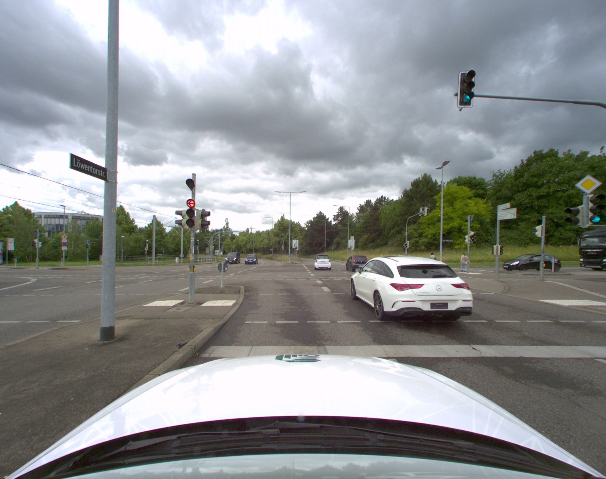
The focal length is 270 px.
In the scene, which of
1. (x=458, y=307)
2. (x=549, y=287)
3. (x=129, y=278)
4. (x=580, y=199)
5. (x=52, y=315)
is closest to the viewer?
(x=458, y=307)

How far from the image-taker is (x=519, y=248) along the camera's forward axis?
42.2 meters

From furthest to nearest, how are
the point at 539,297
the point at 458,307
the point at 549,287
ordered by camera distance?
the point at 549,287 > the point at 539,297 > the point at 458,307

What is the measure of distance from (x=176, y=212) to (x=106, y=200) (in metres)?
3.81

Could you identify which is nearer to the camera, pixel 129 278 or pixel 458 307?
pixel 458 307

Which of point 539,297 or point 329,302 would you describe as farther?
point 539,297

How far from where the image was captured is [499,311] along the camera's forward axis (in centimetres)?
702

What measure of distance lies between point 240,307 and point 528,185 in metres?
56.2

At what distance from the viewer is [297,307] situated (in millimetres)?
7556

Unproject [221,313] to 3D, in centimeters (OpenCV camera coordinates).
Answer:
(-207, 185, 665)

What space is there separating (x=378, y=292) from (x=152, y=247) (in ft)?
237

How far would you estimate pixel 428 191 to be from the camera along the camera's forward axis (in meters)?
52.3

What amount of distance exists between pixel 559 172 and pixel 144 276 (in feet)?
191

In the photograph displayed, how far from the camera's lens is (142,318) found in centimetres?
602

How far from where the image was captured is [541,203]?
43890mm

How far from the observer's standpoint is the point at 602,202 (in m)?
42.2

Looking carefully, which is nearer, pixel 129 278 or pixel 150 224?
pixel 129 278

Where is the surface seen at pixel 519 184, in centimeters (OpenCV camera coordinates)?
(3707, -921, 4815)

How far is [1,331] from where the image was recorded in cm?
517

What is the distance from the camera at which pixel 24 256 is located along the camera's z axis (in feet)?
148

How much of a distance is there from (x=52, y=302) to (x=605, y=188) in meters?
68.6

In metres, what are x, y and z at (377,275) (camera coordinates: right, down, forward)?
(1.79, 0.87, 6.59)

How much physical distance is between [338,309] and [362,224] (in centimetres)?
7265
